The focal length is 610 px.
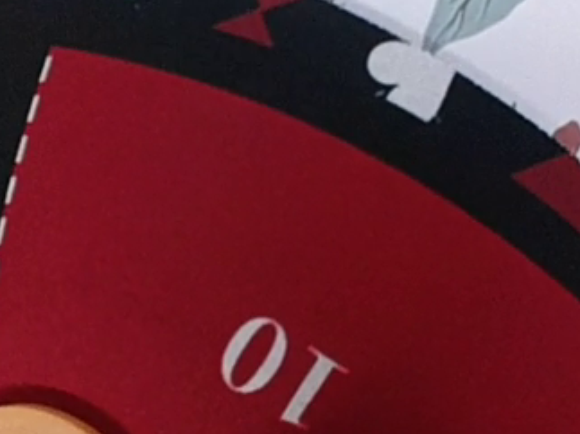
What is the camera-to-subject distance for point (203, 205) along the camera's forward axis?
102 millimetres

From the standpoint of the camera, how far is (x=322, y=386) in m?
0.098

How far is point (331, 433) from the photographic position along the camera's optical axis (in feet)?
0.320

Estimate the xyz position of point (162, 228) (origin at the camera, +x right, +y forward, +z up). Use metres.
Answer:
(-0.022, 0.102, -0.002)

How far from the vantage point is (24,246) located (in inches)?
4.11

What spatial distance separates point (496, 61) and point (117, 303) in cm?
7.8

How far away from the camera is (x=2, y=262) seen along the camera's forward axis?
10.5cm

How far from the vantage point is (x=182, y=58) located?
0.341 ft

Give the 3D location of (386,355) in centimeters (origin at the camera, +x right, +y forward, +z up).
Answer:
(1.6, 9.8, -2.3)

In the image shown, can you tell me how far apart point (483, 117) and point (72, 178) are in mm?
72

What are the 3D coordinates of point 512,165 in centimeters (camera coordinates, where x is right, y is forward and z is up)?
(3.7, 9.8, 0.9)

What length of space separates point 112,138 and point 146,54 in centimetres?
1.6

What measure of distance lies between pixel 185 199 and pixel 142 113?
0.056 feet

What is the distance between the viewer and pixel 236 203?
4.00 inches

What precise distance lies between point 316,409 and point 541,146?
0.059 meters

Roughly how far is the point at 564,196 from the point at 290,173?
0.154 feet

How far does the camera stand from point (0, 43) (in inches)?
4.25

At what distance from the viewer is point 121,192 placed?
0.339 feet
